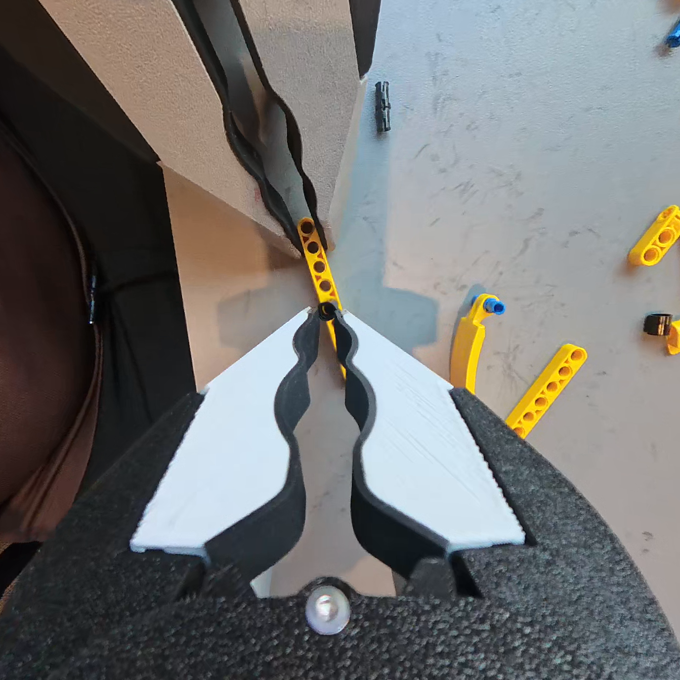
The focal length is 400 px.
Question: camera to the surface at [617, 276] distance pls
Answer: about 168 mm

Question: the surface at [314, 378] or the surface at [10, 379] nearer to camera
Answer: the surface at [314, 378]

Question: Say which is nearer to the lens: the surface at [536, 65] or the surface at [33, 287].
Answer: the surface at [536, 65]

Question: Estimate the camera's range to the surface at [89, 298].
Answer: about 265 mm

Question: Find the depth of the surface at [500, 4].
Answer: about 150 mm

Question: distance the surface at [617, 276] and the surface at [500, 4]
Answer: about 112 mm

